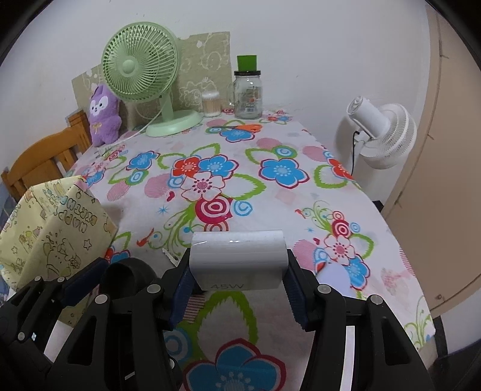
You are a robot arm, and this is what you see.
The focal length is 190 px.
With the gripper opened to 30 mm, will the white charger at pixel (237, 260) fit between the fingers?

No.

